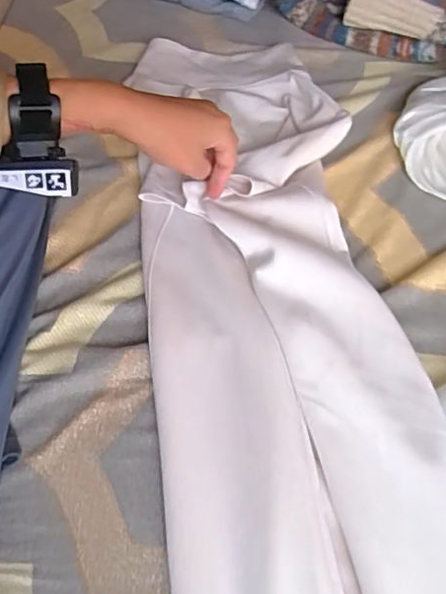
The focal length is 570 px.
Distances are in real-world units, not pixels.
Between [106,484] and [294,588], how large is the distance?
5.89 inches

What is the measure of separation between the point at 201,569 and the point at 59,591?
0.099m

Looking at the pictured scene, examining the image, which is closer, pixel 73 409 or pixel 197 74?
pixel 73 409

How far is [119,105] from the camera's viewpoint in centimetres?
40.4

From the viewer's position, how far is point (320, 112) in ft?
1.958

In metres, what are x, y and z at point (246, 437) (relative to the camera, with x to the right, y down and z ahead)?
(0.017, 0.103, 0.452)

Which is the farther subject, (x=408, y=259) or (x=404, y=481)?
(x=408, y=259)

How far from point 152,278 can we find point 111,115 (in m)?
0.169

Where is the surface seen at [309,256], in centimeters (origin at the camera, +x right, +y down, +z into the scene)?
(7.6, -3.9, 50.7)

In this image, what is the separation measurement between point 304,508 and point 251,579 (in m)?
0.058

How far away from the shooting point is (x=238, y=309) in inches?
19.89

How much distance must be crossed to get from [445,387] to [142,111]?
1.102 ft

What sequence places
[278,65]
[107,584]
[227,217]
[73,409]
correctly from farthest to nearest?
1. [278,65]
2. [227,217]
3. [73,409]
4. [107,584]

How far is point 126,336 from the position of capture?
1.660 feet

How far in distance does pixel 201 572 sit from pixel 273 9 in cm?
67.7

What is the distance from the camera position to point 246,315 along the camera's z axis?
0.501m

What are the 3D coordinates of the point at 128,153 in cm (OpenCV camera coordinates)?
(-10.5, -16.1, 61.1)

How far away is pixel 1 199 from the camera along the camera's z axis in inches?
18.05

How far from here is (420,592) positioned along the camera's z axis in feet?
1.356

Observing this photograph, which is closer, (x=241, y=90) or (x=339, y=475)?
(x=339, y=475)

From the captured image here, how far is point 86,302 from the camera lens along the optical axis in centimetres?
51.2

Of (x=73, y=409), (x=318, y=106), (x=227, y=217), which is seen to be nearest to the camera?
(x=73, y=409)

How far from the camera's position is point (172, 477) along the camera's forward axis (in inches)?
17.66
